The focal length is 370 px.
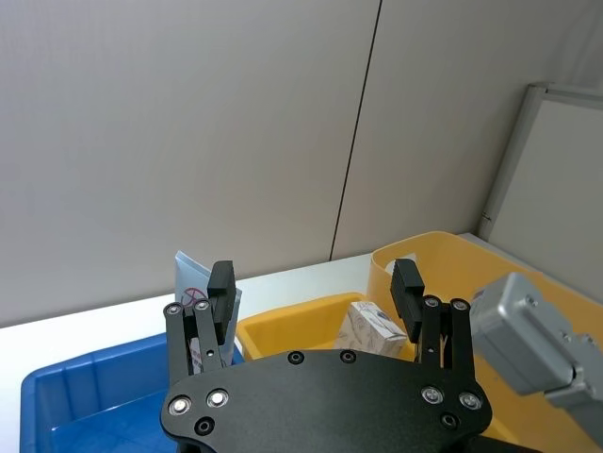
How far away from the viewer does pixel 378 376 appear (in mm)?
116

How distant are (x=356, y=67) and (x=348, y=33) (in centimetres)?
4.9

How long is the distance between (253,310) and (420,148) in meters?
0.42

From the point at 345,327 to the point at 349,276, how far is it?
0.933 feet

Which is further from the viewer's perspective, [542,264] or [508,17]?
[542,264]

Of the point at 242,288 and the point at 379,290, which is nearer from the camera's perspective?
the point at 379,290

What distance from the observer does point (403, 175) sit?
69.7 cm

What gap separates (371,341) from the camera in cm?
37.4

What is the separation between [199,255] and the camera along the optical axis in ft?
1.83

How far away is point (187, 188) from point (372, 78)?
310 mm

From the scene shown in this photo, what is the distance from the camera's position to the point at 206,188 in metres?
0.51

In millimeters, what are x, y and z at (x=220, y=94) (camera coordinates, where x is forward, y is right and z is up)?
(450, -98, 161)

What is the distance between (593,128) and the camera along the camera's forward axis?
0.67 meters

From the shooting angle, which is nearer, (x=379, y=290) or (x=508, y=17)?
(x=379, y=290)

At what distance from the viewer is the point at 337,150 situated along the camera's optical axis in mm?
587

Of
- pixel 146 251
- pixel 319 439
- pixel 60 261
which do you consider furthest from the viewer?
pixel 146 251

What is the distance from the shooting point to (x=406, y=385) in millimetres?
113

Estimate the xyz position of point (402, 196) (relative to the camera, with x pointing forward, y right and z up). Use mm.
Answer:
(730, 201, 60)

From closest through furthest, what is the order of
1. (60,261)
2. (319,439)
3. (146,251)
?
1. (319,439)
2. (60,261)
3. (146,251)

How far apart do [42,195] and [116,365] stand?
202mm

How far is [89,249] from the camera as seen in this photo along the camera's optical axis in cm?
45.9

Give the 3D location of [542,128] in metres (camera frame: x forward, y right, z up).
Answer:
(0.743, 0.489, 0.199)

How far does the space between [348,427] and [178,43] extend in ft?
1.36
